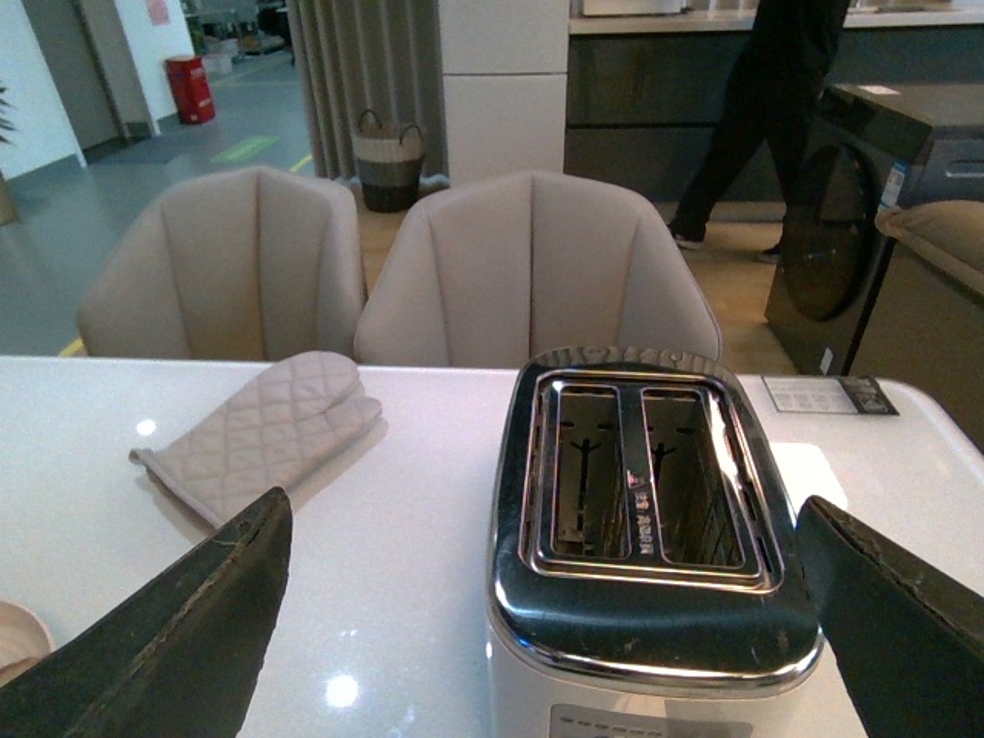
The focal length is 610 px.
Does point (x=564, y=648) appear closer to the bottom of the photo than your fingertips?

Yes.

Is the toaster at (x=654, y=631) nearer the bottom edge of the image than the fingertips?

Yes.

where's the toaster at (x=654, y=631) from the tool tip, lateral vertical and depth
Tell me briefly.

Head 5.9 centimetres to the right, 15.0 centimetres down and 9.2 centimetres forward.

